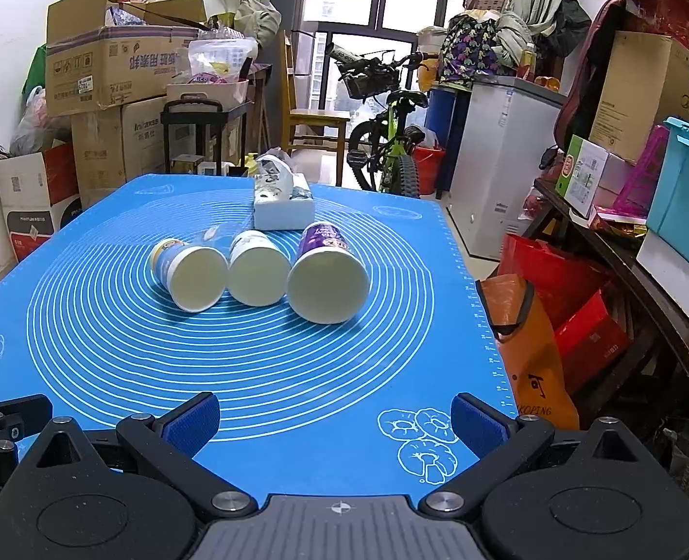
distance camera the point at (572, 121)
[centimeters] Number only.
99.1
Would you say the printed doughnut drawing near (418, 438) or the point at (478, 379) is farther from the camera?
point at (478, 379)
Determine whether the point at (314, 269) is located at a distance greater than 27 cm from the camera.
Yes.
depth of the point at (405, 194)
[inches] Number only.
32.6
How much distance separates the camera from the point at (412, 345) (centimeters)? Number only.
35.7
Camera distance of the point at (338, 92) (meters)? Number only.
2.897
